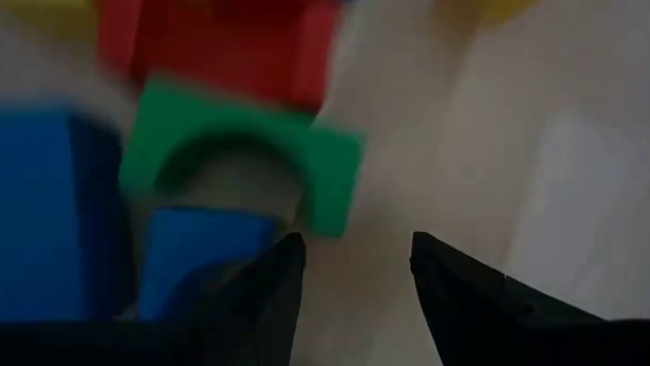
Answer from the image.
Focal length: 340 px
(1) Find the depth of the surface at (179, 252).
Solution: It's 0.095 m away.
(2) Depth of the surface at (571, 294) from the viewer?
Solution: Estimated at 0.152 m.
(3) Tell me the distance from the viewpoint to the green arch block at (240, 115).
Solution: Depth: 0.095 m.
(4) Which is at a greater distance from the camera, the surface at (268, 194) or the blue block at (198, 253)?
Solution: The surface at (268, 194) sits farther back.
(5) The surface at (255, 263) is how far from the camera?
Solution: Roughly 0.080 m from the viewpoint.
